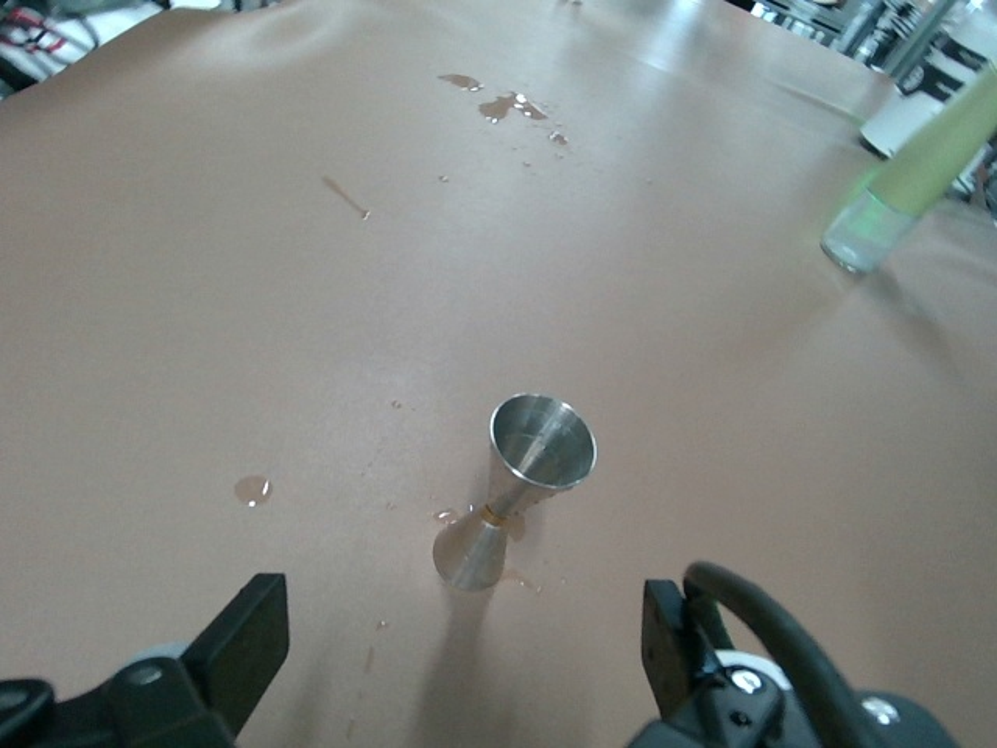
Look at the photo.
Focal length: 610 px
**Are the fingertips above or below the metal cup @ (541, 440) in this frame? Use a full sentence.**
In the frame, the fingertips are below the metal cup @ (541, 440).

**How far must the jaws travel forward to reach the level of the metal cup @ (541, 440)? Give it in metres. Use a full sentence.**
The axial distance from the jaws to the metal cup @ (541, 440) is 0.121 m.

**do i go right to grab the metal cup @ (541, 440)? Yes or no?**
yes

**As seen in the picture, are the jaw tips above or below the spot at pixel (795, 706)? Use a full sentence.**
In the picture, the jaw tips are above the spot at pixel (795, 706).

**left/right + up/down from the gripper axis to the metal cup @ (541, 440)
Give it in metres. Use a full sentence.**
To line the gripper up with the metal cup @ (541, 440) in its own frame, it should move 0.028 m right and 0.024 m up.

